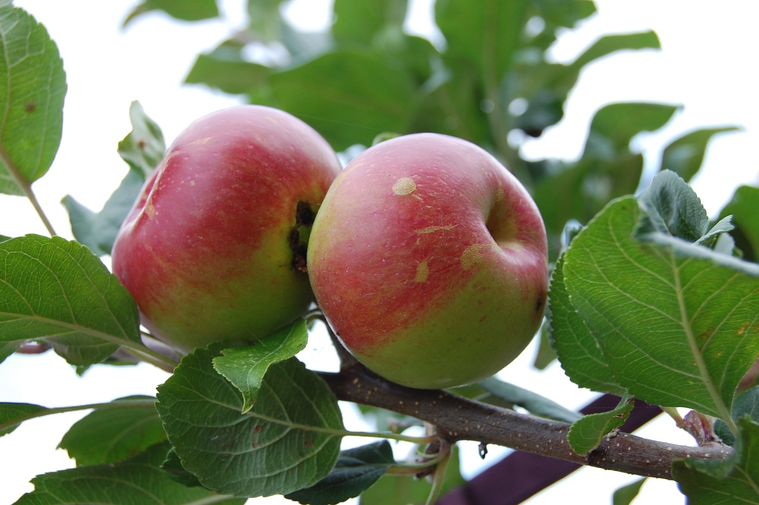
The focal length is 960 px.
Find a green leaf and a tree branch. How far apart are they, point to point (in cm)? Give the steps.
Green leaf: pixel (120, 486), depth ~ 30.5 cm
Tree branch: pixel (511, 426), depth ~ 27.7 cm
Offset in the image plane ~ 12.2 cm
Depth offset = 30.5 - 27.7 = 2.8 cm
Distance = sqrt(offset in the image plane**2 + depth offset**2) = sqrt(12.2**2 + 2.8**2) = 12.5 cm
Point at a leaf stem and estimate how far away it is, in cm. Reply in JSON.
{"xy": [347, 432], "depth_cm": 29.0}
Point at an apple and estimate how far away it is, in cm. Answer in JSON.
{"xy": [430, 261], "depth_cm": 25.3}
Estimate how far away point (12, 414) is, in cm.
29.9
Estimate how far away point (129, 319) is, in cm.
29.0
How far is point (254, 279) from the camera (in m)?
0.276
